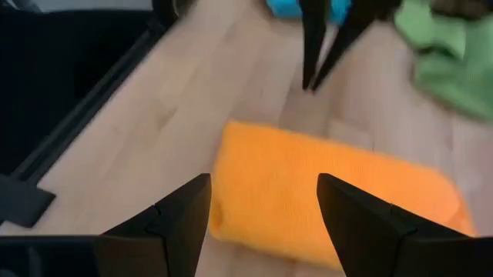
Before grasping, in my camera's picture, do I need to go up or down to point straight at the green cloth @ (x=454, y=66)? up
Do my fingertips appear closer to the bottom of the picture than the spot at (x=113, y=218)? no
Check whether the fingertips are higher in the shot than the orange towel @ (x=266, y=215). yes
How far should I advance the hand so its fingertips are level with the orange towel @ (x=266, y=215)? around 3.3 centimetres
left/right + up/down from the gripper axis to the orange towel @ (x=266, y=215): 0.3 centimetres right, 4.3 centimetres down
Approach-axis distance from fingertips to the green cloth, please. around 20.7 centimetres
